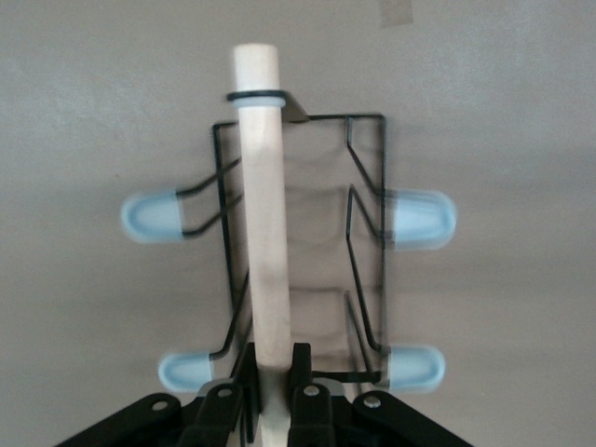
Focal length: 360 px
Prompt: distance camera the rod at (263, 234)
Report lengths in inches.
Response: 4.8 inches

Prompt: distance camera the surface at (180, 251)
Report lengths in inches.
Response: 12.2 inches

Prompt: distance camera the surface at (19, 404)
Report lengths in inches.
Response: 14.3 inches

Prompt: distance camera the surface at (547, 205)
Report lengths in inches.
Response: 11.0 inches

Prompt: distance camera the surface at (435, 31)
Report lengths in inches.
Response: 10.0 inches

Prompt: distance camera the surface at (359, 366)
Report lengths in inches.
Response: 12.8 inches

